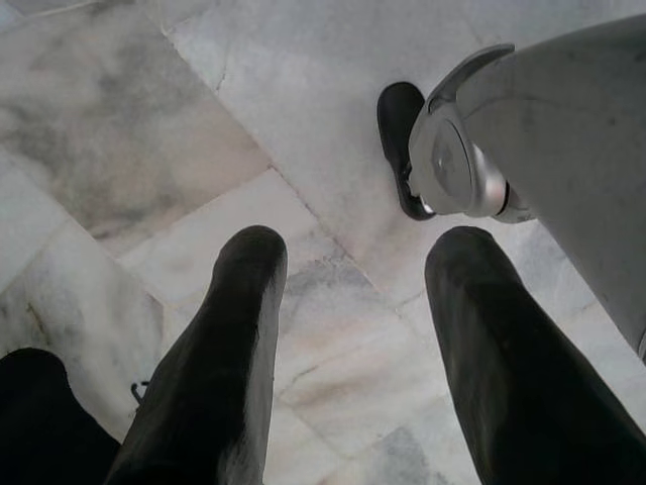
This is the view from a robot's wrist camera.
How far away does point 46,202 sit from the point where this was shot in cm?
62.8
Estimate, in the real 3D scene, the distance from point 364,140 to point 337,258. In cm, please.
17.9
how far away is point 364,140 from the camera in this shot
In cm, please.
56.9
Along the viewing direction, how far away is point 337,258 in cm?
62.6
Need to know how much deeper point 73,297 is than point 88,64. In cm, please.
12.2
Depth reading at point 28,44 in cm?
55.5
